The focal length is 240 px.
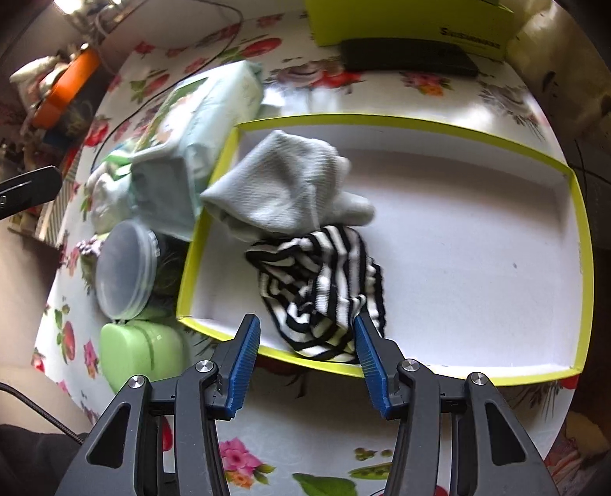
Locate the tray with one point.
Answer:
(577, 227)

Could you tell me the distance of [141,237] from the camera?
128 mm

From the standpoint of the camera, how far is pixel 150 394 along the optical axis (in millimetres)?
59

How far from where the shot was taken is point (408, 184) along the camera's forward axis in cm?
15.1

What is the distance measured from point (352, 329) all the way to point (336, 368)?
22mm

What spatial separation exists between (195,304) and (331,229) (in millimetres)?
101

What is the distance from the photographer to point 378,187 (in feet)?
0.513

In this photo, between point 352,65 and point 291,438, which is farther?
point 352,65

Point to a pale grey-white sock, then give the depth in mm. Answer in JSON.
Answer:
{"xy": [282, 184], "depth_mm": 123}

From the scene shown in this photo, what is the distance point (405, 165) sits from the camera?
15.6 centimetres

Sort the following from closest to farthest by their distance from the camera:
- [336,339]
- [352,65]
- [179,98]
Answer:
1. [336,339]
2. [179,98]
3. [352,65]

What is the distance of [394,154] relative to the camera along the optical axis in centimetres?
15.6

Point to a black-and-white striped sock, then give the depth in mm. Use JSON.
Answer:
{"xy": [320, 281], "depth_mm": 118}

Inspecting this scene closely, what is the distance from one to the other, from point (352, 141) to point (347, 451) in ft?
0.707

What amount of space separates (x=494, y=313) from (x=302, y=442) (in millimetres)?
154

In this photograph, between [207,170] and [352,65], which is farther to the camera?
[352,65]

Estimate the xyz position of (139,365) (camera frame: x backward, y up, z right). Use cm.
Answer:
(-11.0, -7.3, -10.5)

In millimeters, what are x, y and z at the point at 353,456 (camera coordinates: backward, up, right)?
(-113, -140, 33)

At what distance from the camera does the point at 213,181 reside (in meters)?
0.156

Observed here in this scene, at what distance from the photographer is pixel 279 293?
0.131m
